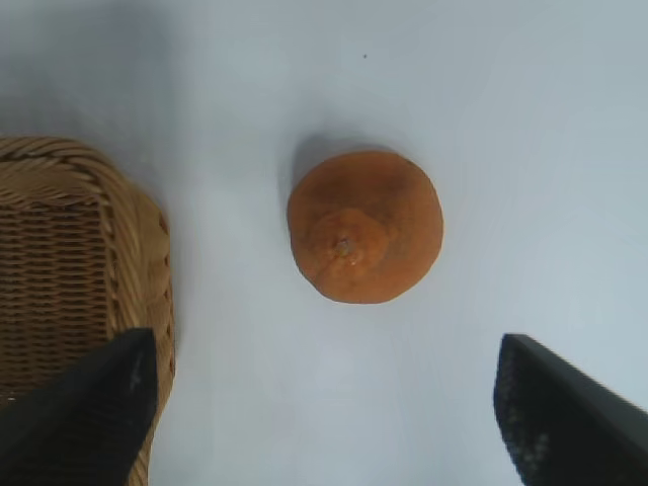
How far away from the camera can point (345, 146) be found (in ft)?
0.954

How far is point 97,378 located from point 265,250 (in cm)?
21.6

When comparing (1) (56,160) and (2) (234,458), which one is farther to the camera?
(2) (234,458)

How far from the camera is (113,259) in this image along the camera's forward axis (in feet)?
0.757

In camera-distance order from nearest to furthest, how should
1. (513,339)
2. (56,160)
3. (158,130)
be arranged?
1. (513,339)
2. (56,160)
3. (158,130)

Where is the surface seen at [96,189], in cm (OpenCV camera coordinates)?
(-10.0, -1.8, 22.4)

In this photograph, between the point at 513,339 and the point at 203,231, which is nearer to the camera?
the point at 513,339

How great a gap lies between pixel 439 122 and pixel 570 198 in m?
0.081

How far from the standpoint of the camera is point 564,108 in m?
0.274

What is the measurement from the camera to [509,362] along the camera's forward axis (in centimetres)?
11.3

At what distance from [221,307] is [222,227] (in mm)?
50

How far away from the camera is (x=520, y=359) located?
0.354 feet

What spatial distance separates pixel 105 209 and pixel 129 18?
0.135 m

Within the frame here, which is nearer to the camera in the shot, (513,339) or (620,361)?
(513,339)

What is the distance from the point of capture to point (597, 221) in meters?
0.279

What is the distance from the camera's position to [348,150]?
0.954 feet

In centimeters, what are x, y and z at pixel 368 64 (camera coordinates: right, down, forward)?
(2.1, -9.1, 28.3)

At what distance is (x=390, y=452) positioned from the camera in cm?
31.6

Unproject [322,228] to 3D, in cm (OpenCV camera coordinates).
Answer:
(-0.3, -0.1, 25.9)

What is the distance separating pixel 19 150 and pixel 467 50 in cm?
22.3

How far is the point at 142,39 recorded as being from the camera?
11.81 inches

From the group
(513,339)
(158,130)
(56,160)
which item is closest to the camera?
(513,339)

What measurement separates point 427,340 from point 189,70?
0.683 feet
